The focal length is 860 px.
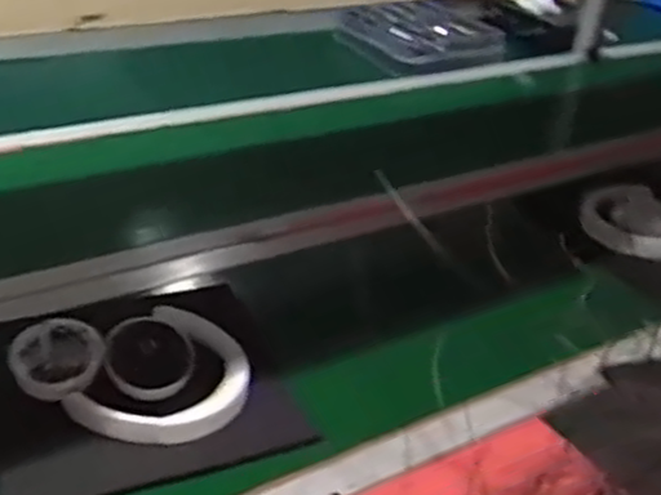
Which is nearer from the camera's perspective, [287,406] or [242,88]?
[287,406]

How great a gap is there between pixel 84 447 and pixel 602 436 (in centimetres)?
48.6

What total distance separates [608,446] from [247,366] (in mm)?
349

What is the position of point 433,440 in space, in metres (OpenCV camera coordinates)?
(0.090, 0.170, 0.756)

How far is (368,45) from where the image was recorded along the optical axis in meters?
1.687

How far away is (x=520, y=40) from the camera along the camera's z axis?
1902 millimetres

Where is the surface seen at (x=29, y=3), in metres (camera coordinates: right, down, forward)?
(-0.144, -0.117, 0.412)

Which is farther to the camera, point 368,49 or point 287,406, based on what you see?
point 368,49

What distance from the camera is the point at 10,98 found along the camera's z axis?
1518 millimetres

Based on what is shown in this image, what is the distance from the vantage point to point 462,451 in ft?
2.519

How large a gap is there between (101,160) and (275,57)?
600 millimetres

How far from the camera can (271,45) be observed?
1767 millimetres

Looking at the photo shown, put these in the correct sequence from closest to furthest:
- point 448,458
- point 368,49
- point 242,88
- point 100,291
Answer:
point 448,458 → point 100,291 → point 368,49 → point 242,88

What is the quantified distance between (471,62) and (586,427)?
104.0cm

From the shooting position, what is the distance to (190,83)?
73.90 inches

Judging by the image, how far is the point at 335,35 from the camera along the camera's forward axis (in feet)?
5.574

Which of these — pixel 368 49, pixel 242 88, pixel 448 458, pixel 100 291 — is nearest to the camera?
pixel 448 458

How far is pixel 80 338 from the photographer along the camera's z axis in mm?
802

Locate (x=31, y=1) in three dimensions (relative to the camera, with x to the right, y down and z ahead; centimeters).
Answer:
(-14.3, -11.8, 41.3)

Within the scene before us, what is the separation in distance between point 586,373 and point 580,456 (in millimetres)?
112

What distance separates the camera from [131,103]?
6.267 feet

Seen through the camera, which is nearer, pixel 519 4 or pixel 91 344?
pixel 91 344

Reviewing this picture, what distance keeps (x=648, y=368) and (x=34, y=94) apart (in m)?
1.156
